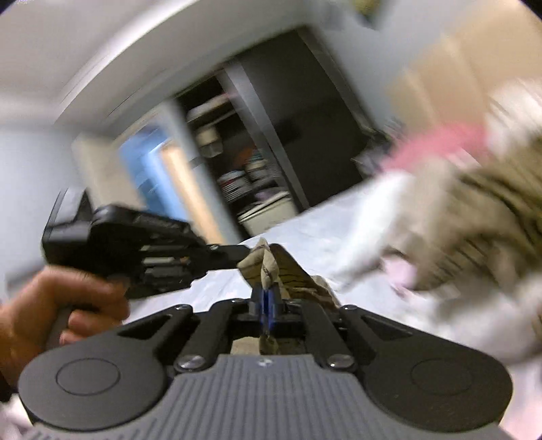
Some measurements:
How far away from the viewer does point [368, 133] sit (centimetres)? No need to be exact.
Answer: 225 cm
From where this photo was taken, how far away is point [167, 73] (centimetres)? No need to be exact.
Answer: 213 cm
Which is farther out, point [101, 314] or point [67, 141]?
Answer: point [67, 141]
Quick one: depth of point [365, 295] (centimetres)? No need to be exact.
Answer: 41 cm
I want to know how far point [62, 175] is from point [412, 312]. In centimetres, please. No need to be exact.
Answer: 256 cm
